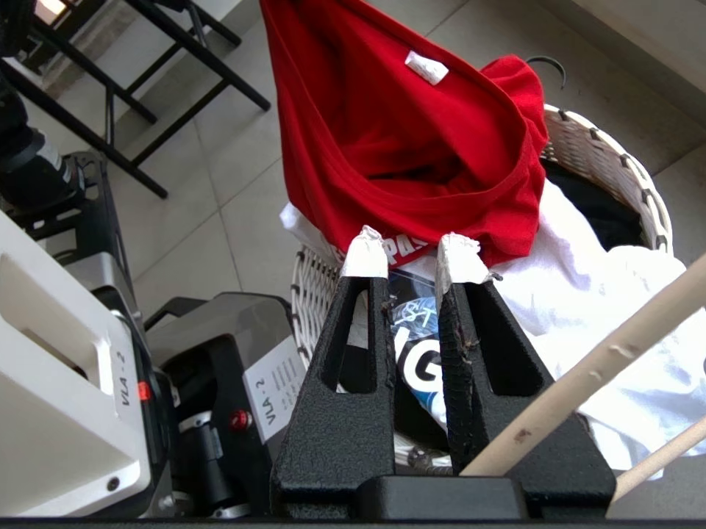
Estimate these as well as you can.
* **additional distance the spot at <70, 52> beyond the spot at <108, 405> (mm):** 940
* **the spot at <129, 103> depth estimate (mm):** 1556
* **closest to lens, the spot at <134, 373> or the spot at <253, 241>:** spot at <134, 373>
